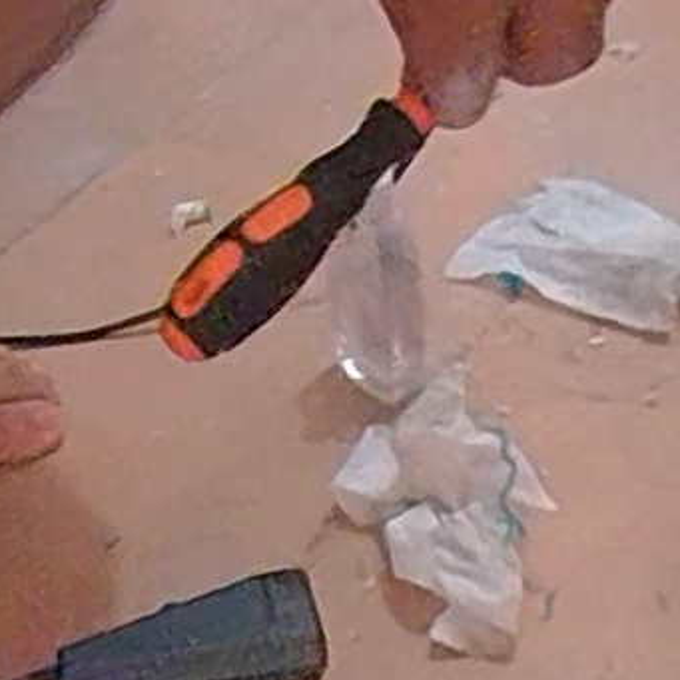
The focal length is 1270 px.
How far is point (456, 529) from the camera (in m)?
0.503
